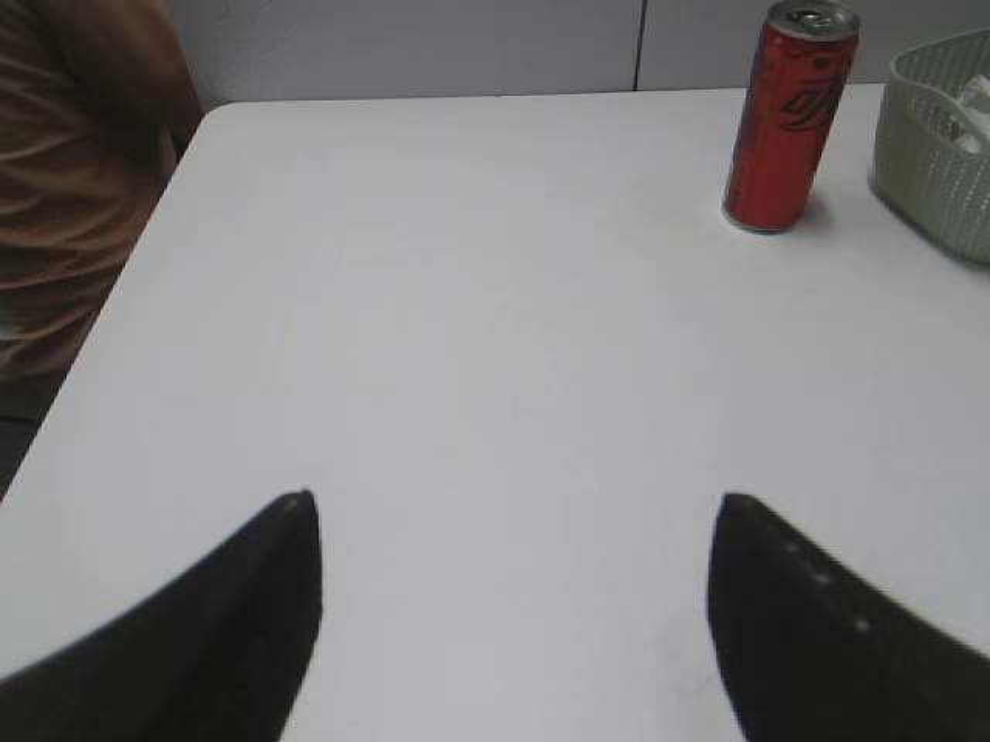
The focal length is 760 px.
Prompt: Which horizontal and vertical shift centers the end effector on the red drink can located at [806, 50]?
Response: 6.7 inches right and 3.1 inches up.

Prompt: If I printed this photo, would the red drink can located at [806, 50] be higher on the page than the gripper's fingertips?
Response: Yes.

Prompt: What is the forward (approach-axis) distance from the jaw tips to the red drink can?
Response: 14.6 inches.

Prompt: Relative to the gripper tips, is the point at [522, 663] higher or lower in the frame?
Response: Lower.

